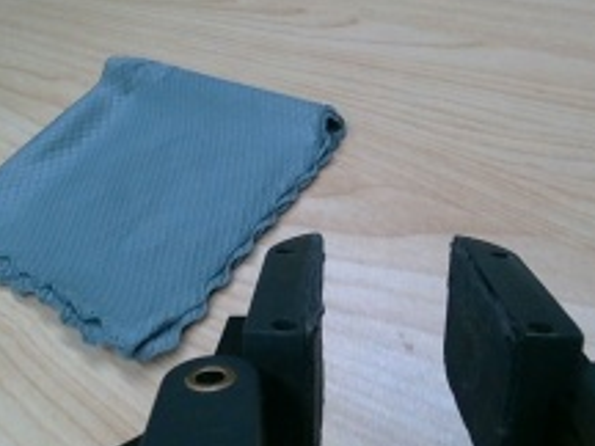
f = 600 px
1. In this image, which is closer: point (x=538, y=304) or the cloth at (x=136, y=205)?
Point (x=538, y=304).
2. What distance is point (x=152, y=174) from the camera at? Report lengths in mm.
Approx. 239 millimetres.
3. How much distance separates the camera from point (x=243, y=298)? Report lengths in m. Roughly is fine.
Approx. 0.19 metres.
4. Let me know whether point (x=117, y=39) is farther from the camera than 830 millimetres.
No.
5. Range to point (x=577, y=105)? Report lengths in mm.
Approx. 223 millimetres.
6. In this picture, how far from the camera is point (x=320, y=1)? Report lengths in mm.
Approx. 318 millimetres.
